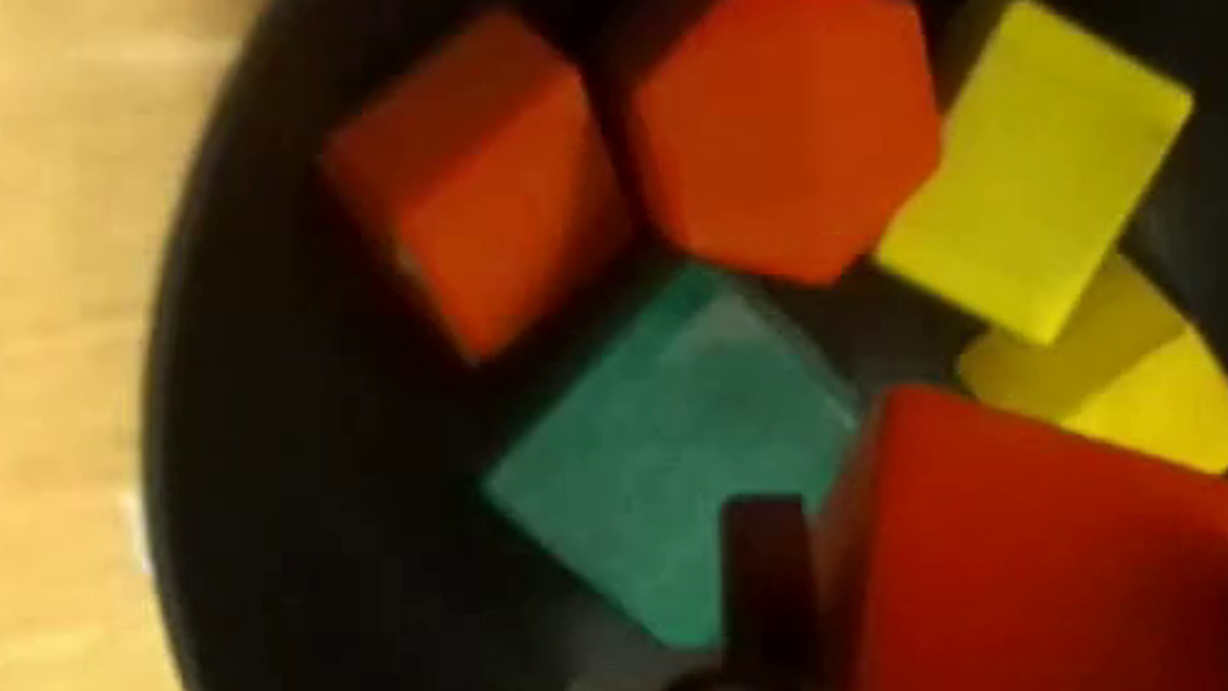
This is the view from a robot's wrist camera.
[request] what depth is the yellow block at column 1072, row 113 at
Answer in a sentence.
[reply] That's 22.5 centimetres.
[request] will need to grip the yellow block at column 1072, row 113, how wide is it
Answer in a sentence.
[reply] I'd estimate 2.6 centimetres.
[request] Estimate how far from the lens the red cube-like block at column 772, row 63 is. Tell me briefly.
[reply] Maybe 20.8 centimetres.
